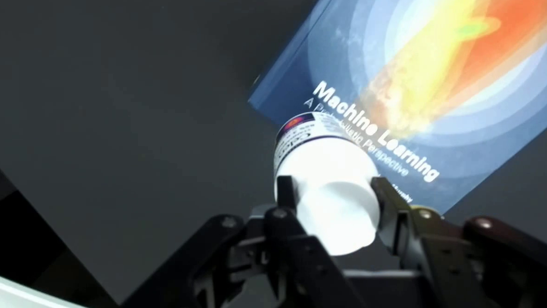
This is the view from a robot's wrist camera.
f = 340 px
Let me know the depth of the point at (373, 283). No need to be exact. Answer in a sentence. -> I'd say 9 centimetres.
Let me know the depth of the point at (419, 126). No need to be exact. Answer in a sentence. -> I'd say 29 centimetres.
Let me know the depth of the point at (180, 253). No need to be exact. Answer in a sentence. -> I'd say 10 centimetres.
Let me know the depth of the point at (154, 217). No need to be exact. Answer in a sentence. -> I'd say 40 centimetres.
Let me know the depth of the point at (83, 93). No need to be exact. Answer in a sentence. -> I'd say 35 centimetres.
Let me know the depth of the point at (546, 162). No need to be exact. Answer in a sentence. -> I'd say 34 centimetres.
How far is the point at (215, 203) from me, looking through this camera? No need to be exact. Answer in a sentence. -> The point at (215, 203) sits about 39 centimetres away.
